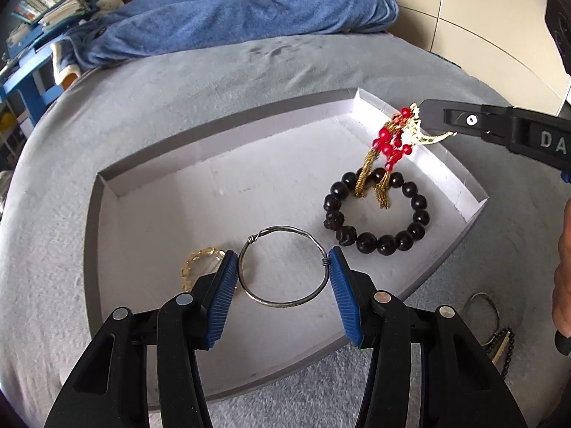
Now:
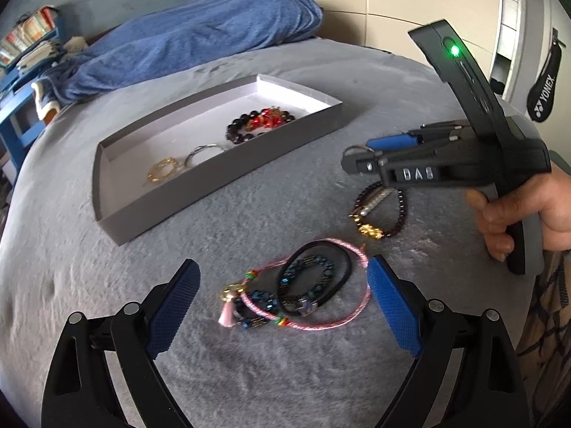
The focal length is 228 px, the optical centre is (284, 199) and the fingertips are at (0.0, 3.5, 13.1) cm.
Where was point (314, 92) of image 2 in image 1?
[449, 157]
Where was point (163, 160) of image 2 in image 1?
[203, 248]
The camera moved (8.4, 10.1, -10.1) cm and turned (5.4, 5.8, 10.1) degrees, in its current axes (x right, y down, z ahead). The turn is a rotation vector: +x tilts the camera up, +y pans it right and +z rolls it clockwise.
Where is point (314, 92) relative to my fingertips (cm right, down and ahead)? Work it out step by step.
Same point in image 1: (449, 157)
Lens distortion: too large to triangulate
Depth by eye ≈ 28.5 cm
Right of the camera ≈ 4.1 cm
Down from the camera ≈ -14.5 cm
Offset = (right, down, depth) - fingertips = (4.1, -14.5, 28.5) - (0.0, 3.5, 13.1) = (4.1, -18.0, 15.4) cm
Between the fingers? no
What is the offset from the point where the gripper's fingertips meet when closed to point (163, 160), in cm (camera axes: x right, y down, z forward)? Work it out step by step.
Same point in image 1: (203, 248)
Lens distortion: large, but it mostly cancels out here
With the camera's turn undone = (203, 248) rotated by (-5.4, -5.8, -10.1) degrees = (186, 290)
Shift in y = 290 - 160 = 130 px
Pixels from centre = 290 - 199 = 91 px
Depth = (focal length × move down - pixels from centre × move ahead) / shift = (228 × 10.1 - 91 × (-10.1)) / 130 = (2302.8 - (-919.1)) / 130 = 3221.9 / 130 = 24.8 cm
Right of the camera ≈ -14.9 cm
Down from the camera ≈ -4.8 cm
Offset = (right, down, depth) - fingertips = (-14.9, -4.8, 24.8) - (0.0, 3.5, 13.1) = (-14.9, -8.3, 11.7) cm
Between the fingers? no
